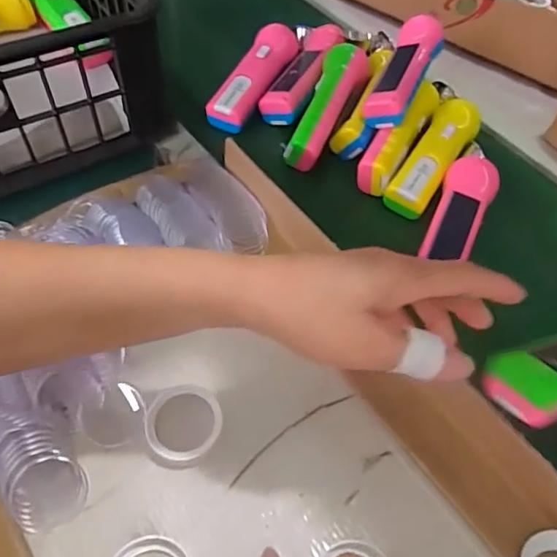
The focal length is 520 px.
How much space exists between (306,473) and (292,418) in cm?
4.0

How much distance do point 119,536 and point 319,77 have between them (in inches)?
18.70

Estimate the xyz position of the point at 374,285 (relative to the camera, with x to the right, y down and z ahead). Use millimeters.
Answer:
(47, 3, 247)

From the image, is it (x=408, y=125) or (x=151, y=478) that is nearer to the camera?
(x=151, y=478)

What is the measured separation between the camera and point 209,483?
35.5 cm

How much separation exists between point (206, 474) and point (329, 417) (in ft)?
0.31

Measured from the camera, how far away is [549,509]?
327mm

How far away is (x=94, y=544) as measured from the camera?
0.33 m

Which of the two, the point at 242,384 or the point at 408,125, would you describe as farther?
the point at 408,125

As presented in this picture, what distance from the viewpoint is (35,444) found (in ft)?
1.15

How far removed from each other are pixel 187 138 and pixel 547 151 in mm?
413

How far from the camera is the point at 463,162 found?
500 mm

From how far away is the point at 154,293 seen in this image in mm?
252

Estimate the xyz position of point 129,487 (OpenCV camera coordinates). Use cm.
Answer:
(-9.9, 13.9, 35.1)

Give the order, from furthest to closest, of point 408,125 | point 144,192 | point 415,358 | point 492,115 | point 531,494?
point 492,115 → point 408,125 → point 144,192 → point 531,494 → point 415,358

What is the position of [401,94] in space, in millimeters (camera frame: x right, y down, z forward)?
(124, -184, 509)

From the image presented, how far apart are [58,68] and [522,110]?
0.52m

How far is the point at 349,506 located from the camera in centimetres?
34.9

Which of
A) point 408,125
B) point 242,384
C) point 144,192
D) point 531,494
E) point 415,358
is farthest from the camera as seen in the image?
point 408,125

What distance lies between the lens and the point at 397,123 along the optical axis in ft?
1.75

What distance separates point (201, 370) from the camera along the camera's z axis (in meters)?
0.40

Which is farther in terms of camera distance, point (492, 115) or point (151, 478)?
point (492, 115)

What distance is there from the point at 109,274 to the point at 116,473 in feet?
0.57
